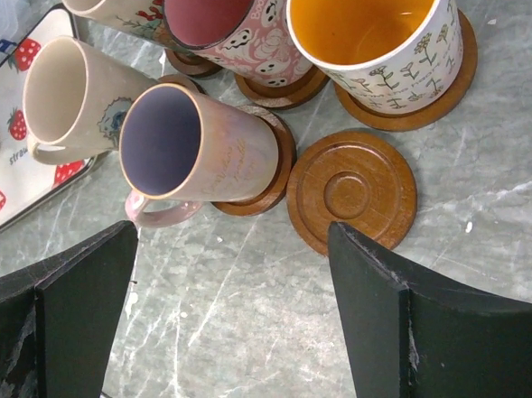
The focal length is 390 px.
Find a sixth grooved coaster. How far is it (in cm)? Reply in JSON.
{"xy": [352, 189], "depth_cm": 33.0}
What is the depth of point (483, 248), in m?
0.281
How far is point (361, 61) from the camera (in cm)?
32.7
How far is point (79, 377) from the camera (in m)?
0.099
